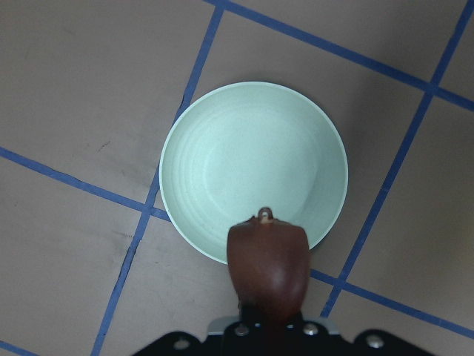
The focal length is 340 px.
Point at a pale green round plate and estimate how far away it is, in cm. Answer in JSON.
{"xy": [252, 146], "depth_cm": 38.1}
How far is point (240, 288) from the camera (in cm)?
14.5
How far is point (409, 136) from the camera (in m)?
0.376
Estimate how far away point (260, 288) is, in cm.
13.7
